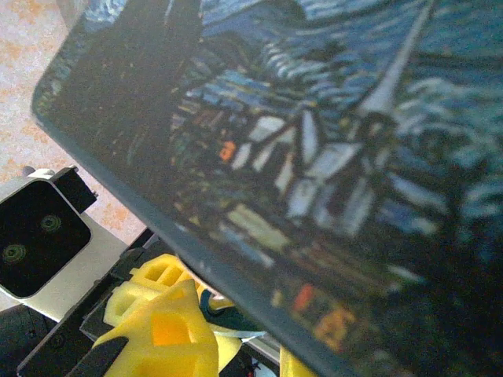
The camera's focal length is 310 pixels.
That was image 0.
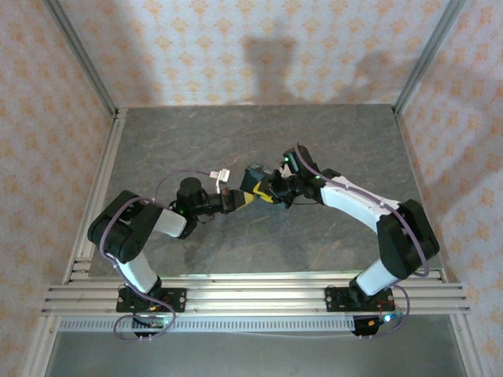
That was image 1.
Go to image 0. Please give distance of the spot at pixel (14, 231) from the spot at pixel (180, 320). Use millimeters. 107mm.
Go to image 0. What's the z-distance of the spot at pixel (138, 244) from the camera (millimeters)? 186mm.
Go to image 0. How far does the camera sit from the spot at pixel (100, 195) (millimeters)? 640mm.
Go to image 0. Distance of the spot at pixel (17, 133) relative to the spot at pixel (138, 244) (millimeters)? 534mm.
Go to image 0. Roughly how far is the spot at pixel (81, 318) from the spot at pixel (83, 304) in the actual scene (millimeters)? 6mm.
